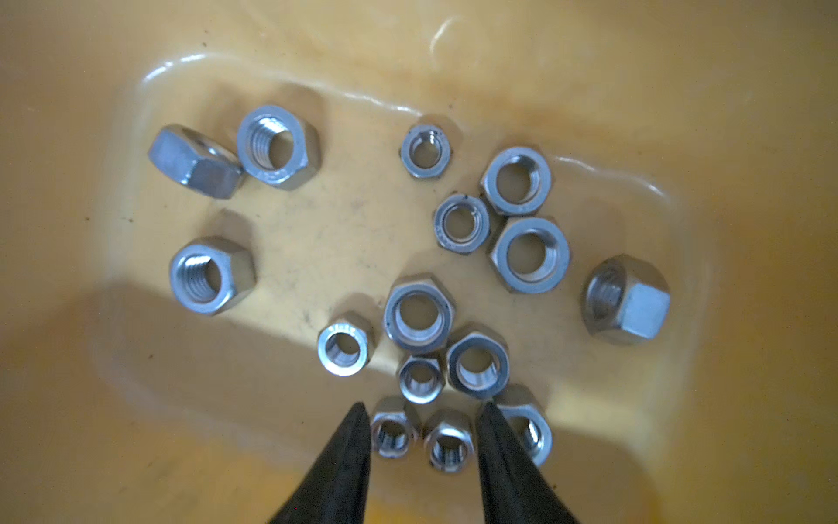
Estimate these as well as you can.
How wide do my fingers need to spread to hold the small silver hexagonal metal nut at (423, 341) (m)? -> 0.023
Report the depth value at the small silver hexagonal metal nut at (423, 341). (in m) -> 0.103
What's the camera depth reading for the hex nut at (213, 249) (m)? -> 0.103
